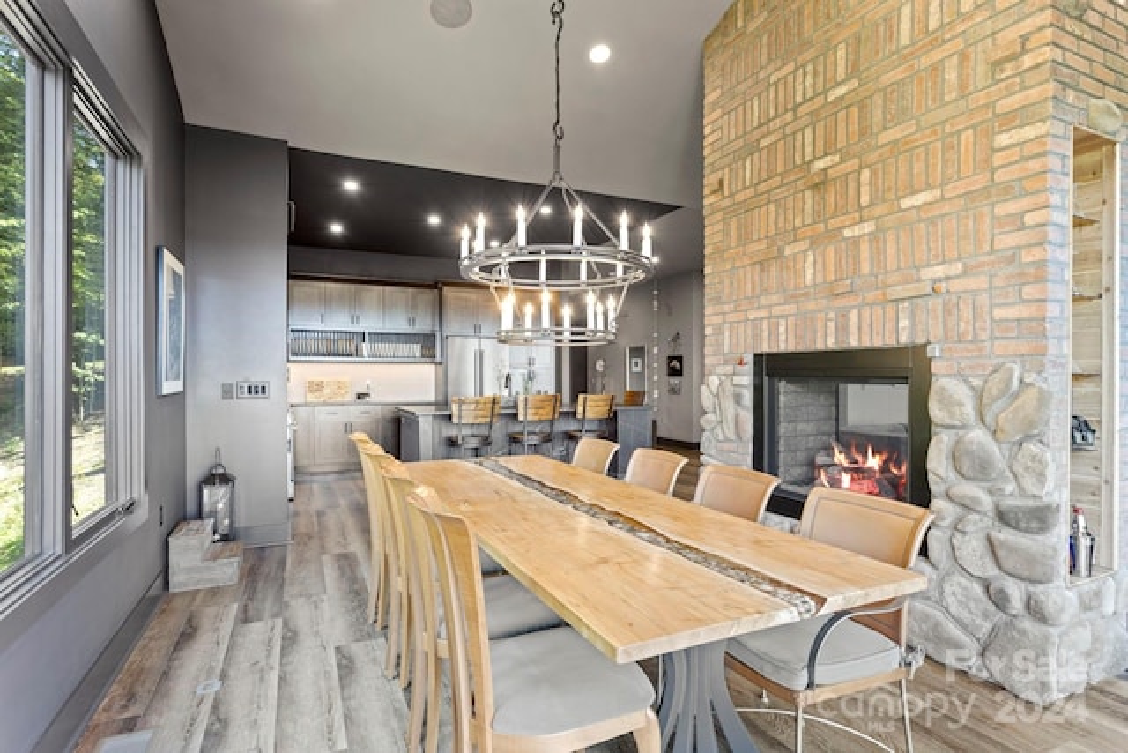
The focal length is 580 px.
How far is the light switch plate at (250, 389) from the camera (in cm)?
423.0
